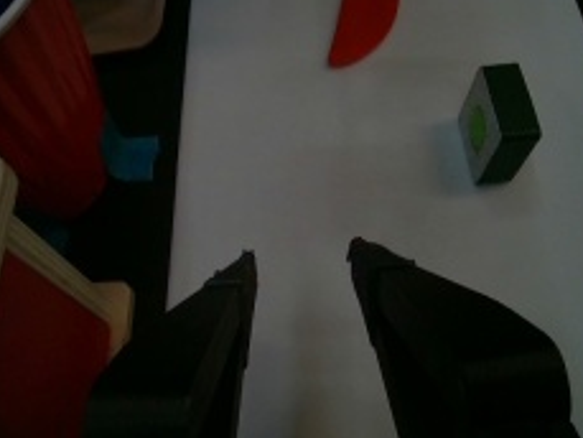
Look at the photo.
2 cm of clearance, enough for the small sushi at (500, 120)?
nope
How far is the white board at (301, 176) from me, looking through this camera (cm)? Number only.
21.3
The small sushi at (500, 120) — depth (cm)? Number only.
17.9
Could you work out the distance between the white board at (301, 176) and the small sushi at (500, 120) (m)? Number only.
0.099
